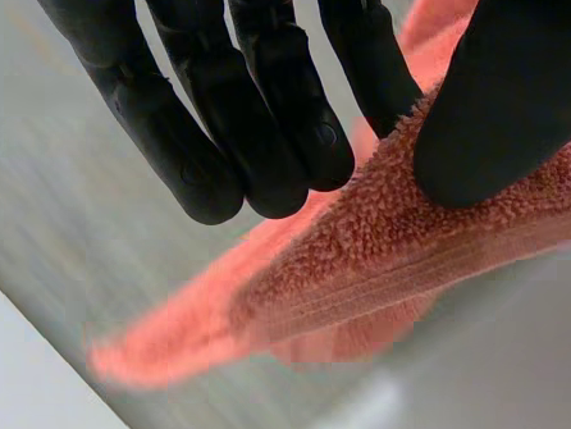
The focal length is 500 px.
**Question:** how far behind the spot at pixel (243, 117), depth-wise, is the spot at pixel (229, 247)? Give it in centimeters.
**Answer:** approximately 48.7 centimeters

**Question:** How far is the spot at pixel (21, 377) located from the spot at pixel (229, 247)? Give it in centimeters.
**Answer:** approximately 25.6 centimeters

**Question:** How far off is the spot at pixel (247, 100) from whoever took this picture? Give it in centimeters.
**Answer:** approximately 12.7 centimeters

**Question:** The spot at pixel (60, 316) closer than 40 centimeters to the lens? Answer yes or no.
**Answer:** no

